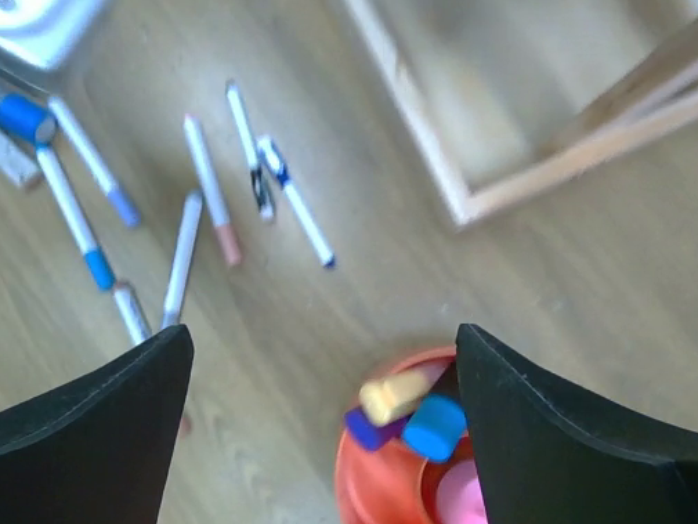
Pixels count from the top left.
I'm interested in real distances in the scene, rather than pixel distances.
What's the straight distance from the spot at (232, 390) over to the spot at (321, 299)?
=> Around 9.6 centimeters.
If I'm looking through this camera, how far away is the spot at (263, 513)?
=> 40.1 centimeters or so.
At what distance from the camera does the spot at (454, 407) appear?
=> Depth: 29.3 centimeters.
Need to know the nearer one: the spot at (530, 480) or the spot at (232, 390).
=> The nearer one is the spot at (530, 480).
